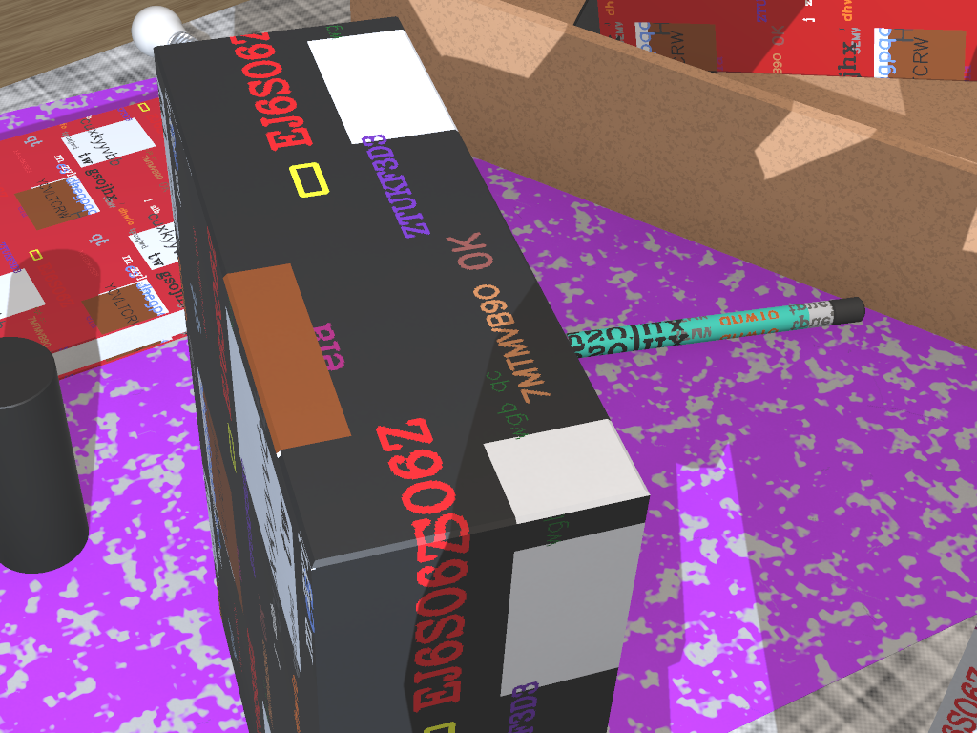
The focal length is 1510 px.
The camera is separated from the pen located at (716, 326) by 23 in.
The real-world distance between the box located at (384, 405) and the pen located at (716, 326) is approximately 13 in.
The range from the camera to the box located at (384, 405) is 10 in.
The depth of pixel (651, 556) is 20 in.
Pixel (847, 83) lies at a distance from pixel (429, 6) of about 8 in.
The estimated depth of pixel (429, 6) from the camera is 25 in.
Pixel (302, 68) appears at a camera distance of 13 in.
